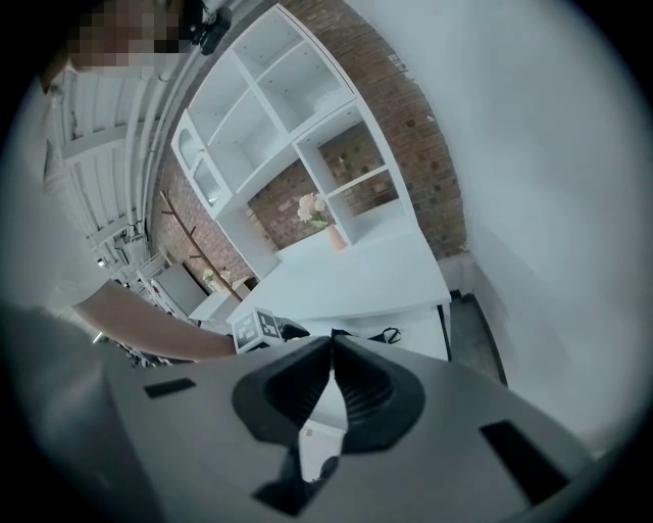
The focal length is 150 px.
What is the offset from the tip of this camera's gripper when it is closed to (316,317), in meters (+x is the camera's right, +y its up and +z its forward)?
(-0.042, -0.111, 0.332)

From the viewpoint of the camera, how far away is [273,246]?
1.224m

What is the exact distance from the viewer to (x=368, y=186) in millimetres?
792

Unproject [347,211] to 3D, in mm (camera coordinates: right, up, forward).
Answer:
(70, 247, 751)

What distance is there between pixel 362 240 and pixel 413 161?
1.643ft

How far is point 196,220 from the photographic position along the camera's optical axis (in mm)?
1350

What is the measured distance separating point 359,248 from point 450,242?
2.114ft

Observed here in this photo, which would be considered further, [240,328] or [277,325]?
[277,325]

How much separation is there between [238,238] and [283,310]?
65.7cm

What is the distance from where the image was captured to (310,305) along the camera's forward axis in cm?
49.9

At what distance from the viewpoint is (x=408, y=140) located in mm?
606

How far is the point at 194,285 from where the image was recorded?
2.059 metres

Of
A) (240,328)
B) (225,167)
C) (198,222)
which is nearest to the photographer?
(240,328)

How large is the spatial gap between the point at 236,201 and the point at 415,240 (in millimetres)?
947

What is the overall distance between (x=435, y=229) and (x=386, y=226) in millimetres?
396

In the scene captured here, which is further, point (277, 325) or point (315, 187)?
point (315, 187)

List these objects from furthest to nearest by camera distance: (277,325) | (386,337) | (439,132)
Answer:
(439,132) > (386,337) > (277,325)

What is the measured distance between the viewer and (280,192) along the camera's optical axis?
94.2 centimetres

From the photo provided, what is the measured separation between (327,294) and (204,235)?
1.771 meters

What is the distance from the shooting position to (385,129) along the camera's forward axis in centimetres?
60.6

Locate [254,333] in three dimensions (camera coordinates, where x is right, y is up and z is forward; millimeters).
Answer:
(-141, -129, 244)

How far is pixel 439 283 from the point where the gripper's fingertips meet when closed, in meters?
0.317

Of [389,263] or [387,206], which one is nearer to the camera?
[389,263]

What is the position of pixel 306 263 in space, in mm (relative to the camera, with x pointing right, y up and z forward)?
(-148, -9, 842)

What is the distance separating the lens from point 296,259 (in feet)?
3.234

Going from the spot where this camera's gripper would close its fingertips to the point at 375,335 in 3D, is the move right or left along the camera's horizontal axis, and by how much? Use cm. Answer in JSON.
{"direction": "right", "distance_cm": 13.2}

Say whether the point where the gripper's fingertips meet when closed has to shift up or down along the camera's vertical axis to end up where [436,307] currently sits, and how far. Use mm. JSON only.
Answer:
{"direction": "down", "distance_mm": 55}
